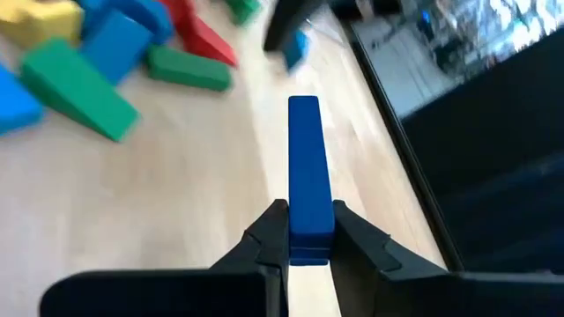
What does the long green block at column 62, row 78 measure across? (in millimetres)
34 millimetres
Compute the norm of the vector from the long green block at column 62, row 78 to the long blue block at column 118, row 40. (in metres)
Roughly 0.058 metres.
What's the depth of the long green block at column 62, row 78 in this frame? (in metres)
Estimated at 0.163 metres.
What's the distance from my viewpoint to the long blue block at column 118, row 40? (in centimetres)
Around 20.5 centimetres.
